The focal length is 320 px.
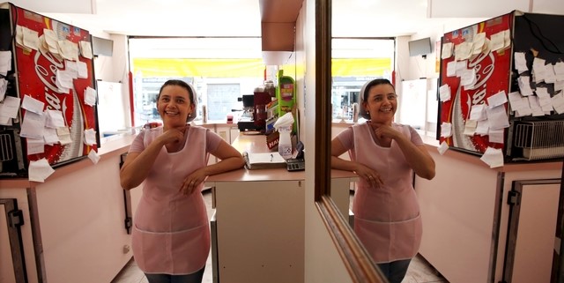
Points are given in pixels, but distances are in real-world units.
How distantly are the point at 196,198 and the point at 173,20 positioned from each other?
344 cm

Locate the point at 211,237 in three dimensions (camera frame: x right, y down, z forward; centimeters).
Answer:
(-38, 52, 170)

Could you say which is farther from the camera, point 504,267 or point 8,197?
point 8,197

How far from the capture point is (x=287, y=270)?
1.71 meters

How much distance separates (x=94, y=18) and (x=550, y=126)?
4780 mm

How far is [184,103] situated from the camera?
1605 millimetres

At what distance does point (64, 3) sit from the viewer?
2238mm

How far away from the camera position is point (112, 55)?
4887 millimetres

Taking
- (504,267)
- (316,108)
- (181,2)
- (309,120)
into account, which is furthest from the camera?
(181,2)

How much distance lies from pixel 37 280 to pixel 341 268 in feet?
6.32

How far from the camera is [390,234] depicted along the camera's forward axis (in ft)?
2.22

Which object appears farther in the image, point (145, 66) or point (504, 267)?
point (145, 66)

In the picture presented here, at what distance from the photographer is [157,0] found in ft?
11.0

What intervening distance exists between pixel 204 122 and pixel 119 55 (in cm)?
167

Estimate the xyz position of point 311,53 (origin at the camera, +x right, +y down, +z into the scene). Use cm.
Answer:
(11, -32, 114)

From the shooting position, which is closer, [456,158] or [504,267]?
[504,267]

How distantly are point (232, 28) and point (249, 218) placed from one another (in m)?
3.88

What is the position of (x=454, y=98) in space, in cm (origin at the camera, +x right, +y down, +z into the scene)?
(26, -7, 48)

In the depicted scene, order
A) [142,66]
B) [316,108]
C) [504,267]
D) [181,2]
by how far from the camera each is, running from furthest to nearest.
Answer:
[142,66] > [181,2] > [316,108] > [504,267]

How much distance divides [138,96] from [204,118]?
1.24 metres

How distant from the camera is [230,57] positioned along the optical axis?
572cm

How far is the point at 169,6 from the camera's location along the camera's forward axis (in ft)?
11.8

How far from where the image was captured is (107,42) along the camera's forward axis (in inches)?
179
